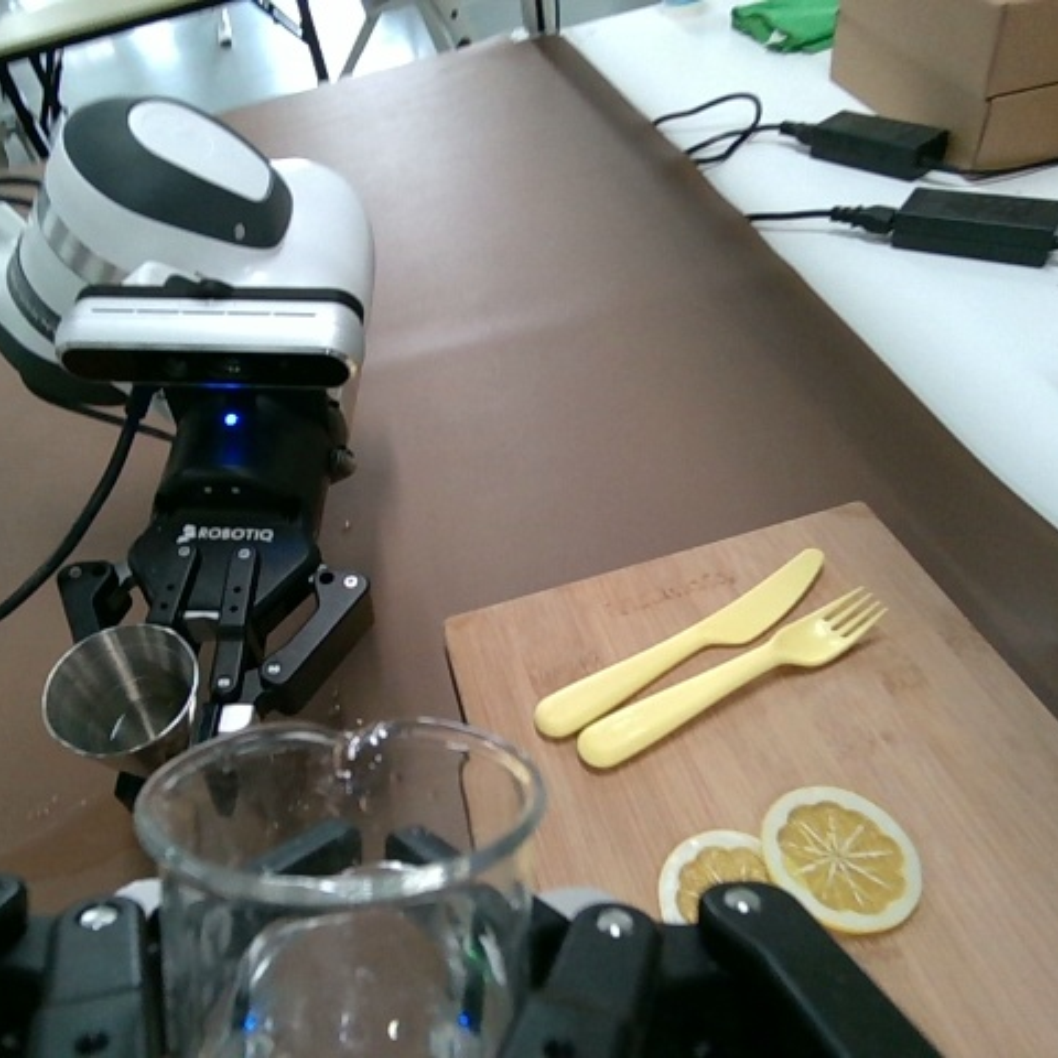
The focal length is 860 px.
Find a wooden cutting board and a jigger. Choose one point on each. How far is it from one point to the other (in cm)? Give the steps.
Wooden cutting board: pixel (1015, 959), depth ≈ 29.8 cm
Jigger: pixel (117, 695), depth ≈ 27.9 cm
Gap across the image ≈ 32.3 cm
Depth gap = 29.8 − 27.9 = 1.9 cm
Total distance = √(gap across the image² + depth gap²) = √(32.3² + 1.9²) = 32.4 cm
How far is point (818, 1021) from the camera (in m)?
0.085
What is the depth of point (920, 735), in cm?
36.2
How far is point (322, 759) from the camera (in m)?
0.161
